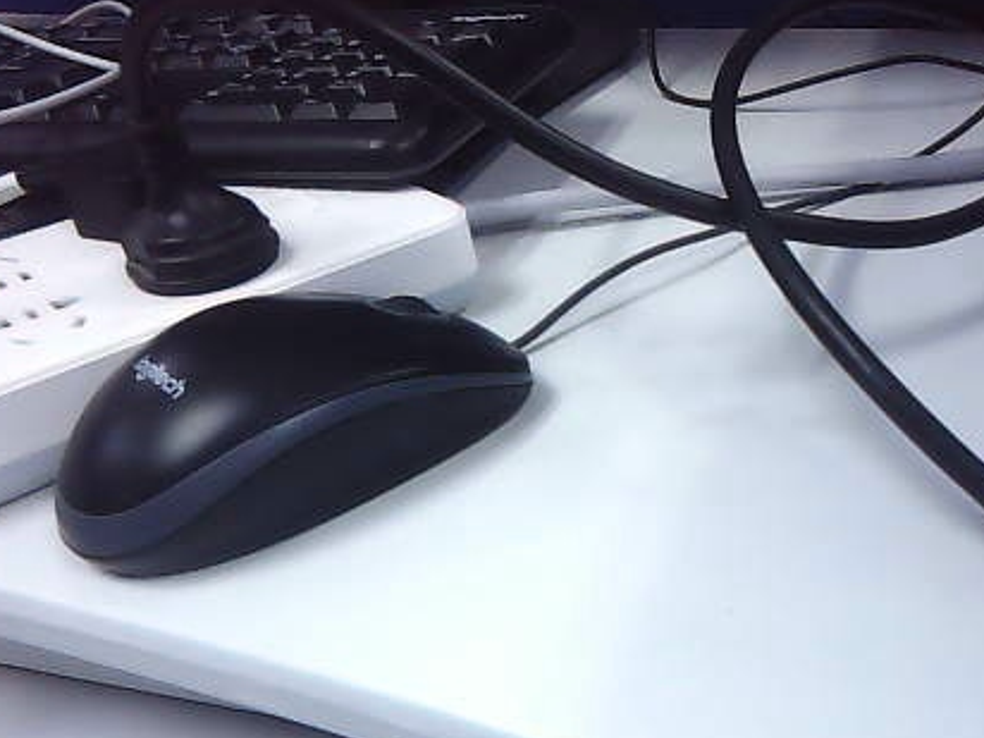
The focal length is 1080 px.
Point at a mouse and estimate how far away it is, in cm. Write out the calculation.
Position in the image: (285, 431)
Endpoints: (55, 512), (472, 322)
Apparent size = sqrt((472 - 55)^2 + (512 - 322)^2) = 458 px
Physical size ≈ 10.0 cm
Distance = focal length * physical size / apparent size = 1080 * 10.0 / 458 = 23.6 cm
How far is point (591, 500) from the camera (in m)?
0.239
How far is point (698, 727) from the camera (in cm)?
18.8
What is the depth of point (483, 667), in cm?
20.2
